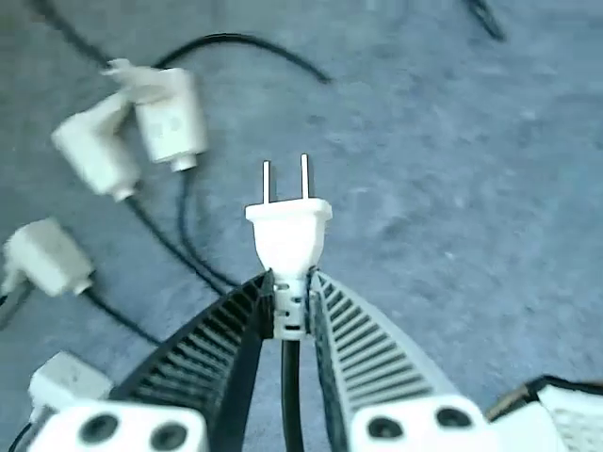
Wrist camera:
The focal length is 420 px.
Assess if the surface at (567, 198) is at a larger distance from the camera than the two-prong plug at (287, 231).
yes
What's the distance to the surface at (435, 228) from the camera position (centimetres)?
24.6 centimetres, roughly.
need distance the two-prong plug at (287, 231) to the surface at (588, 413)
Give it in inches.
About 8.7 inches.
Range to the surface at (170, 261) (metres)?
About 0.288 metres.
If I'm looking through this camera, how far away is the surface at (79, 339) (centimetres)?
31.9 centimetres from the camera.
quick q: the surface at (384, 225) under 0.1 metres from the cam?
no
